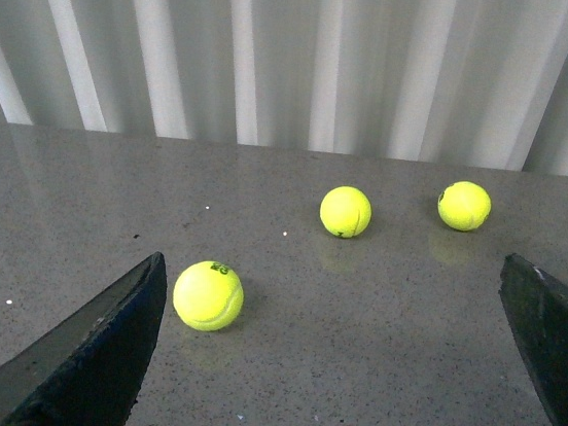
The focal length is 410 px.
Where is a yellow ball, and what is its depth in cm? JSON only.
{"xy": [207, 297], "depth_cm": 37.2}
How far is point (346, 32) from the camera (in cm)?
62.6
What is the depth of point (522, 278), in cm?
9.2
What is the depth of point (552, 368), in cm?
8.3
